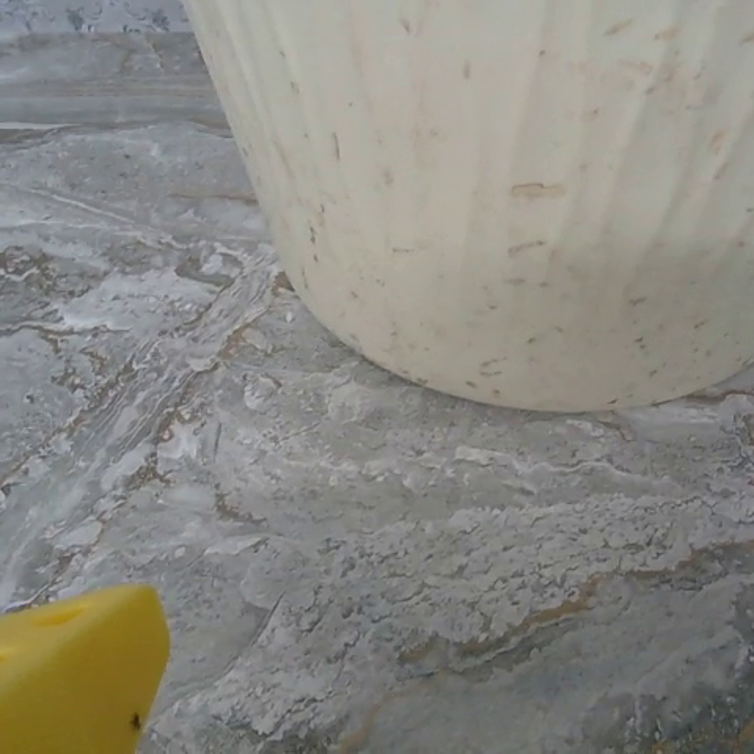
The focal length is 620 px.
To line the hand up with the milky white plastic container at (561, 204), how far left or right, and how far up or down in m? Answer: right 0.019 / up 0.051
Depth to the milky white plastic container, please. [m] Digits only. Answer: 0.122
